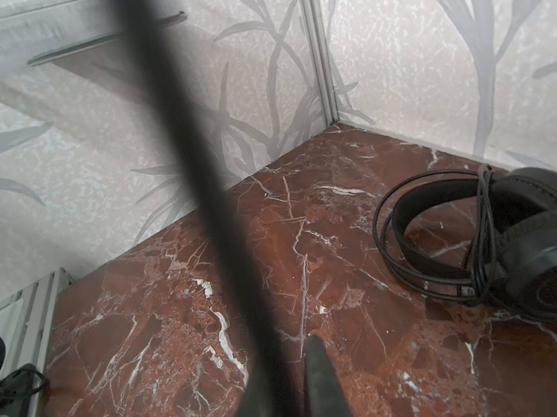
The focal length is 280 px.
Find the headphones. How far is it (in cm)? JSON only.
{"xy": [551, 262], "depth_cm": 22.7}
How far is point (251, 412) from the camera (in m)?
0.062
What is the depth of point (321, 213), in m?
0.488
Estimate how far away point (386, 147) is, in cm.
58.5
